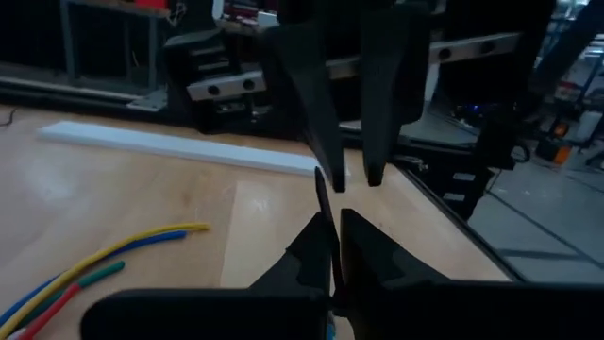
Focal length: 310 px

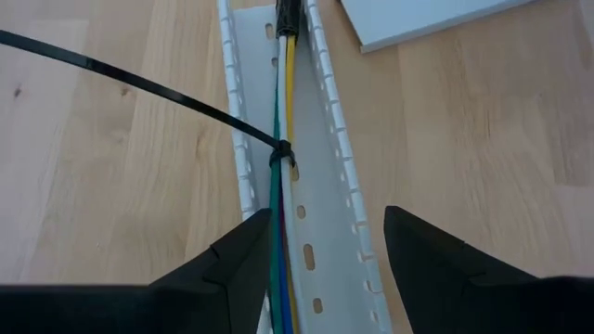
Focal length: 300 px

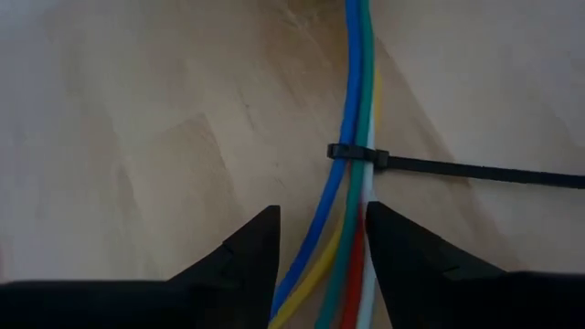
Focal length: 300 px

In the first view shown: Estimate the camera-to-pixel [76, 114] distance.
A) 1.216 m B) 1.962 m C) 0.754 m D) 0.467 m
D)
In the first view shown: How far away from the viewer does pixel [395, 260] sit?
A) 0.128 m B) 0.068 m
B)
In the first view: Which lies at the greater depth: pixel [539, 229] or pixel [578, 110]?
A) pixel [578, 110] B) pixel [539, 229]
A)
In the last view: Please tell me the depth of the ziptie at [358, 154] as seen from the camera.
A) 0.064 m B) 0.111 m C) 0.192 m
B)
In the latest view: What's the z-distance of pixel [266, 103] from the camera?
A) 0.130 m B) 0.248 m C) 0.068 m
A)
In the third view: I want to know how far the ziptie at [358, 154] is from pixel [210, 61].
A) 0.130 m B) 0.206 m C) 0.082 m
C)
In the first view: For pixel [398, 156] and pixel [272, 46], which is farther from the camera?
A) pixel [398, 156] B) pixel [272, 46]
A)
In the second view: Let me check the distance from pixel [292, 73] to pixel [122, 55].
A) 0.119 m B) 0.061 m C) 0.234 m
A)
